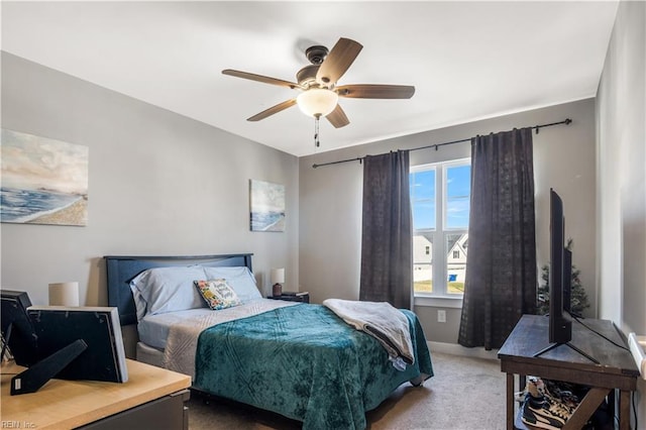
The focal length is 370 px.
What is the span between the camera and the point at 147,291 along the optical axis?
327cm

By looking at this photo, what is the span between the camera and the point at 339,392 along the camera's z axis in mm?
2107

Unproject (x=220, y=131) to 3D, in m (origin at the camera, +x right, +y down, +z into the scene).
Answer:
(-1.19, -0.97, 4.34)

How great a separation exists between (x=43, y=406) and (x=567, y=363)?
1.88 metres

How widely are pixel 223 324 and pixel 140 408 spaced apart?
173 centimetres

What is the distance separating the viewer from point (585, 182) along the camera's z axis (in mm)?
3449

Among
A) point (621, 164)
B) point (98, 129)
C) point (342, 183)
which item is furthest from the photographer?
point (342, 183)

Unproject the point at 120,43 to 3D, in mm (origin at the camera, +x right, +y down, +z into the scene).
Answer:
(-1376, -1163, 2527)

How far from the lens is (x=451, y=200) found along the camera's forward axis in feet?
14.1

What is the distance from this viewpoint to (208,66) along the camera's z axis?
9.27 ft

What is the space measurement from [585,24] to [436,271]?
9.07ft

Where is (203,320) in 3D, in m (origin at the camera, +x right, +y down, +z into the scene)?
(-0.93, 0.82, 2.90)

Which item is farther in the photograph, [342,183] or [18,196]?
[342,183]

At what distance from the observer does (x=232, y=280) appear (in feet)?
12.7

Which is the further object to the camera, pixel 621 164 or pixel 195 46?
pixel 195 46

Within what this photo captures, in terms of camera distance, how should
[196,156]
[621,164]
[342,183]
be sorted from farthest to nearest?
[342,183] > [196,156] > [621,164]

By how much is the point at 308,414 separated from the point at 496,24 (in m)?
2.59

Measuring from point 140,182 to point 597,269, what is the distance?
13.9ft

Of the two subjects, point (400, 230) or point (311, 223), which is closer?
point (400, 230)

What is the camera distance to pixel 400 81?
9.99ft

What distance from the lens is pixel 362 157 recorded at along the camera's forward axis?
4.86 meters

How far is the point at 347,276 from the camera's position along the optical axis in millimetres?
4969

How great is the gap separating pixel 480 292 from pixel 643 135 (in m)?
2.52
